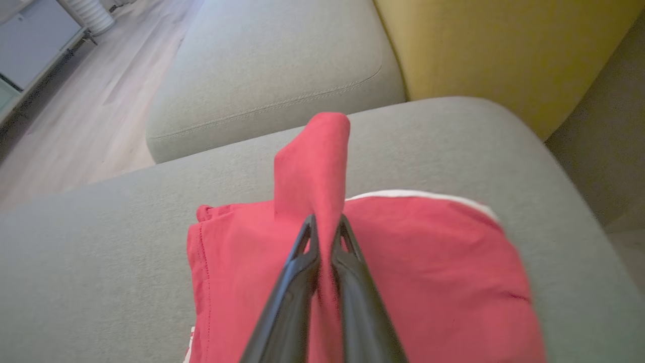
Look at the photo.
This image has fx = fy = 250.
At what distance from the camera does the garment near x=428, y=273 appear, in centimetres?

Maybe 17.4 cm.

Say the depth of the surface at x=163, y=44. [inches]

About 67.0 in from the camera.

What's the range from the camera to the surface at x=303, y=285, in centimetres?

Estimated at 7.3 cm.

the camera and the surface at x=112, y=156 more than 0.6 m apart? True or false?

True

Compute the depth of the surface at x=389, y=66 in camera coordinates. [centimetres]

Looks like 44.4 cm.

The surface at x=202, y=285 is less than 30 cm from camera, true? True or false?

True

